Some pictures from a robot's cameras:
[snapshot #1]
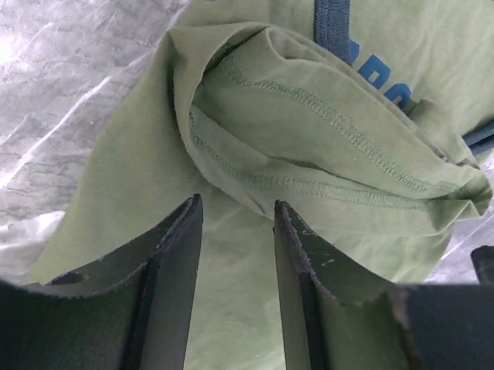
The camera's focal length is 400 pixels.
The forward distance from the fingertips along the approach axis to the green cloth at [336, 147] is 4.5 cm.
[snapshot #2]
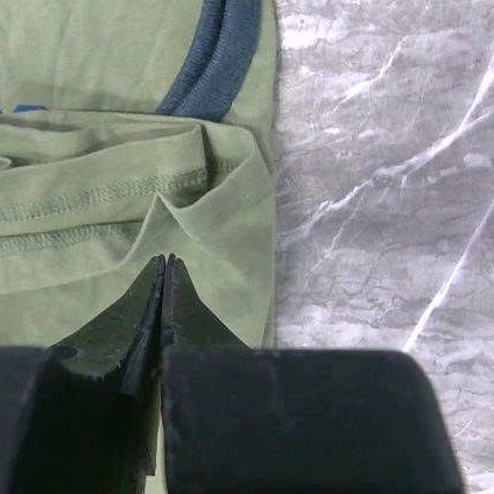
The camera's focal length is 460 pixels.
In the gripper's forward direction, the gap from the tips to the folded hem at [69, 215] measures 3.2 cm.
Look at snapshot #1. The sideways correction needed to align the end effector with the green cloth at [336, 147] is 4.5 cm right.
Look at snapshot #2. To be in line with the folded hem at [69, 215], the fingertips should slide 4.0 cm left.
